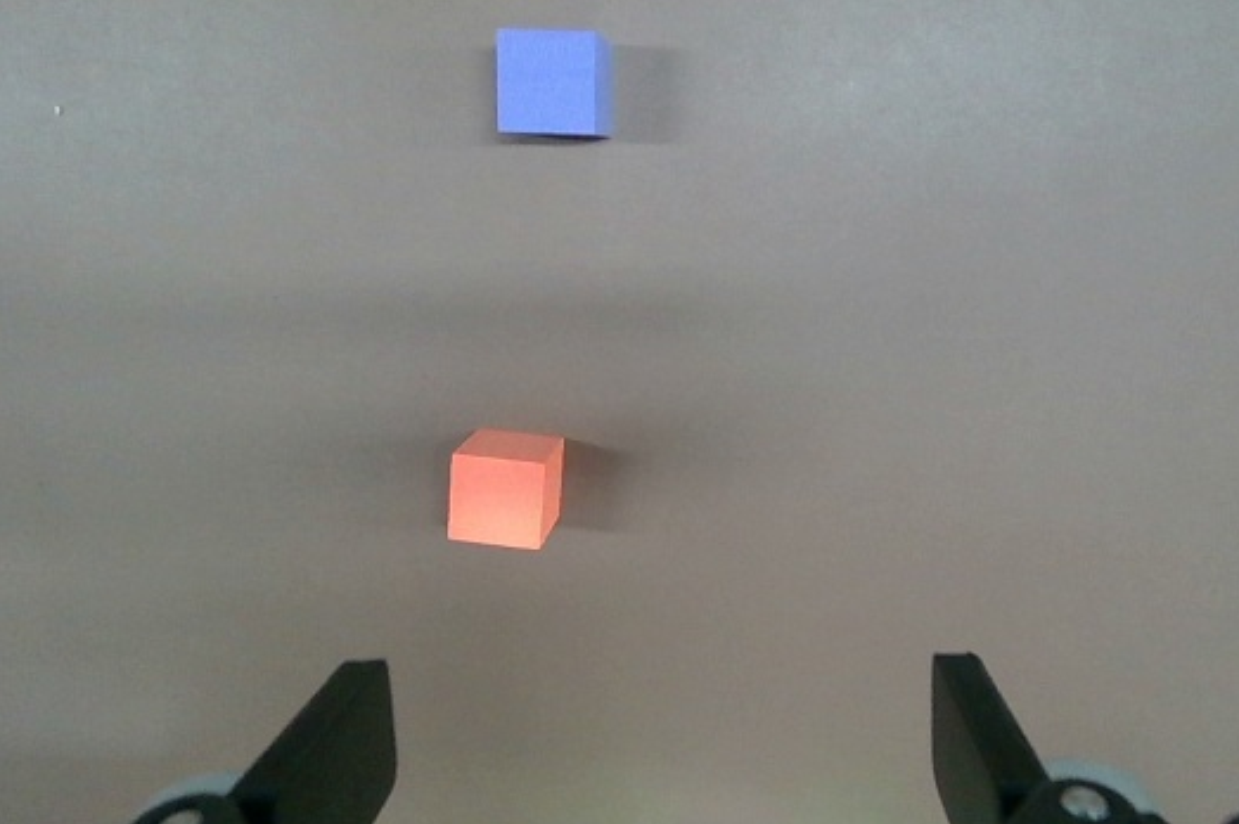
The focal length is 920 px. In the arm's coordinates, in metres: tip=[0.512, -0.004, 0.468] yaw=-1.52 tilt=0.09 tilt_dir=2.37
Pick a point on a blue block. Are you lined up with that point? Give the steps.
Blue block: at (553, 72)
Going straight down, the gripper lands at: (747, 302)
Offset right in the image ≈ -0.112 m
Offset up in the image ≈ 0.148 m
Image right, in the arm's axes = (cos(yaw), sin(yaw)) = (cos(-1.52), sin(-1.52)) = (0.051, -0.999)
Image up, in the arm's axes = (-sin(yaw), cos(yaw)) = (0.999, 0.051)
Move = offset right * image right + offset up * image up = -0.112 * (0.051, -0.999) + 0.148 * (0.999, 0.051) = (0.142, 0.119) m
New position = tip + move = (0.512, -0.004) + (0.142, 0.119) = (0.654, 0.115) m
Length of the move = sqrt(0.142^2 + 0.119^2) = 0.185 m
Lined up (within 0.02 m)? 0.185 >= 0.02, so no
